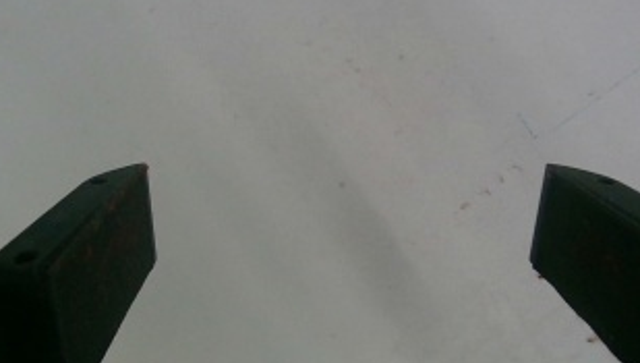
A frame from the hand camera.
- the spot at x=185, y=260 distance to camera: 21.3 centimeters
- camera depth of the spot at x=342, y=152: 21.2 centimeters
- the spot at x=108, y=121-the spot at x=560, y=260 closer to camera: the spot at x=560, y=260
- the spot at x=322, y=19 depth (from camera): 20.9 centimeters
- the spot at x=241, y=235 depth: 21.3 centimeters
